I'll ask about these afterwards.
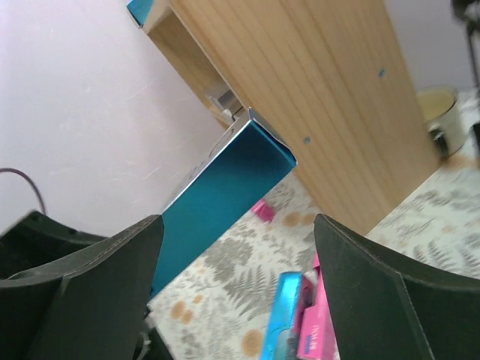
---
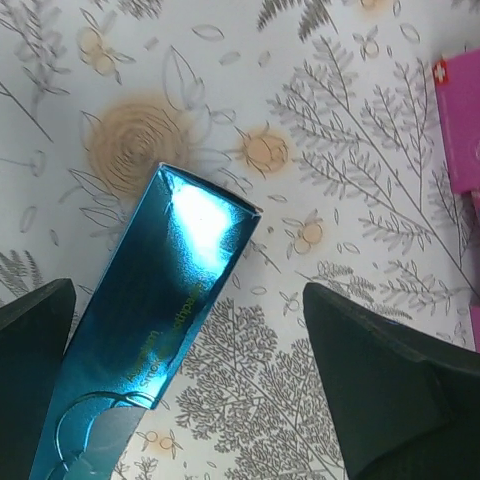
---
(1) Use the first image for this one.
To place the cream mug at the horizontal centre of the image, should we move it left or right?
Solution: left
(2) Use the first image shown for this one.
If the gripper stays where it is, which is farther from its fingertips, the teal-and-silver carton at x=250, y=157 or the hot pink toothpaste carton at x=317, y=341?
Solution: hot pink toothpaste carton
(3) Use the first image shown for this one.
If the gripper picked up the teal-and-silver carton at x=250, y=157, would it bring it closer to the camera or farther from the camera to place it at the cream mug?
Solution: farther
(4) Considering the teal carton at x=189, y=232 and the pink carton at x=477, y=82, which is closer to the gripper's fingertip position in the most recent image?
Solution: teal carton
